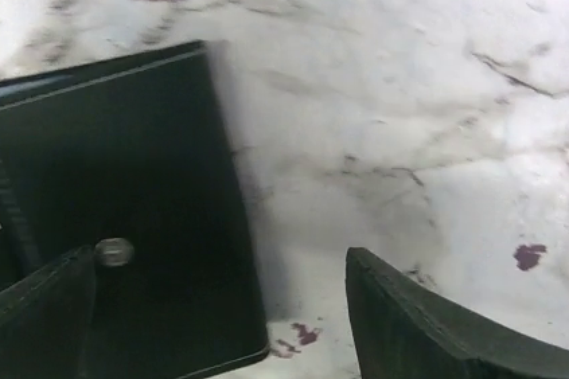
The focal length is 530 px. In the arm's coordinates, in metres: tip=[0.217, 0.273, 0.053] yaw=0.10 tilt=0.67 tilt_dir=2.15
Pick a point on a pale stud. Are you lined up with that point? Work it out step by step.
Pale stud: pixel (116, 253)
Spot straight below the gripper: (243, 237)
Offset right in the image ≈ -0.032 m
Offset up in the image ≈ -0.001 m
Image right, in the arm's axes = (cos(yaw), sin(yaw)) = (cos(0.10), sin(0.10)) = (0.995, 0.100)
Image up, in the arm's axes = (-sin(yaw), cos(yaw)) = (-0.100, 0.995)
Move = offset right · image right + offset up · image up = -0.032 · (0.995, 0.100) + (-0.001) · (-0.100, 0.995) = (-0.032, -0.004) m
New position = tip + move = (0.217, 0.273) + (-0.032, -0.004) = (0.185, 0.269) m
Distance to move = √((-0.032)² + (-0.004)²) = 0.032 m
Lined up (within 0.02 m)? 0.032 ≥ 0.02, so no
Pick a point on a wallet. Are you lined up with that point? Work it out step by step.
Wallet: pixel (106, 190)
Spot straight below the gripper: (243, 237)
Offset right in the image ≈ -0.034 m
Offset up in the image ≈ 0.019 m
Image right, in the arm's axes = (cos(yaw), sin(yaw)) = (cos(0.10), sin(0.10)) = (0.995, 0.100)
Image up, in the arm's axes = (-sin(yaw), cos(yaw)) = (-0.100, 0.995)
Move = offset right · image right + offset up · image up = -0.034 · (0.995, 0.100) + 0.019 · (-0.100, 0.995) = (-0.036, 0.016) m
New position = tip + move = (0.217, 0.273) + (-0.036, 0.016) = (0.181, 0.289) m
Distance to move = √((-0.036)² + 0.016²) = 0.039 m
Lined up (within 0.02 m)? 0.039 ≥ 0.02, so no
